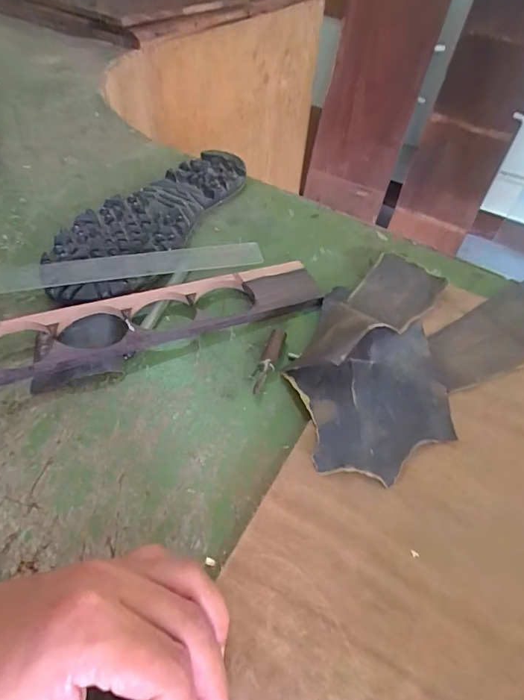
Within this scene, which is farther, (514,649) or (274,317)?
(274,317)

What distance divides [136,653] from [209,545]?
0.087m

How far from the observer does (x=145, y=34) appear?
797mm

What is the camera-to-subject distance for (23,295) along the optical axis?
1.148ft

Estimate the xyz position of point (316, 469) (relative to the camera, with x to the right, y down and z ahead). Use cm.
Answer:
(3.3, 7.2, 25.3)

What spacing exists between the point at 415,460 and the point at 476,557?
0.197ft

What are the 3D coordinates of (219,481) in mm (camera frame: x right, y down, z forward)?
(-26, 82, 259)

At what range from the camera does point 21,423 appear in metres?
0.277

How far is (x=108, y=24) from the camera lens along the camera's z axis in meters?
0.744

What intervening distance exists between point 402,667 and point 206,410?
180mm

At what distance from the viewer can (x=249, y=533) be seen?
228mm

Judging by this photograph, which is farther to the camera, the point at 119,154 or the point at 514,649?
the point at 119,154

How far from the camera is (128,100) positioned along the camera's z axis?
2.492 feet

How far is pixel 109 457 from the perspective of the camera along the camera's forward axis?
265 mm

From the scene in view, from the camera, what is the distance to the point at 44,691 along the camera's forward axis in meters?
0.141

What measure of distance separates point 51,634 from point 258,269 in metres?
0.297

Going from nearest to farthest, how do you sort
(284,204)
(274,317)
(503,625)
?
1. (503,625)
2. (274,317)
3. (284,204)

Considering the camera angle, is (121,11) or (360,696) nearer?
(360,696)

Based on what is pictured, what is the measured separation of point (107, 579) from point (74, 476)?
103mm

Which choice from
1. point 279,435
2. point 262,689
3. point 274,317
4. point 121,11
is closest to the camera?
point 262,689

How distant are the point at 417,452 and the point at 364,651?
0.115m

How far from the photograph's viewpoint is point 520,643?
0.202 meters

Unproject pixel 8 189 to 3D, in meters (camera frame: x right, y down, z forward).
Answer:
(-0.267, -0.169, 0.454)
